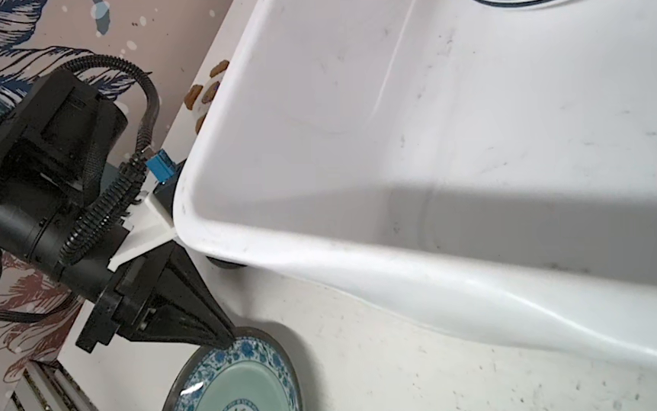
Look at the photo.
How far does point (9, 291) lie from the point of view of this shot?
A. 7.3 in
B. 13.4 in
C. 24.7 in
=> C. 24.7 in
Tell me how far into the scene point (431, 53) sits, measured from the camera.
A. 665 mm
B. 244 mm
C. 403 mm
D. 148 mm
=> C. 403 mm
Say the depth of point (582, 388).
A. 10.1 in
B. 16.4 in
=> A. 10.1 in
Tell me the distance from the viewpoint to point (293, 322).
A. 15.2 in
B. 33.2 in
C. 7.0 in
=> A. 15.2 in
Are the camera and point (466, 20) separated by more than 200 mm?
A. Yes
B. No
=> A. Yes
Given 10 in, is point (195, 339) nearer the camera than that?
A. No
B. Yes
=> A. No
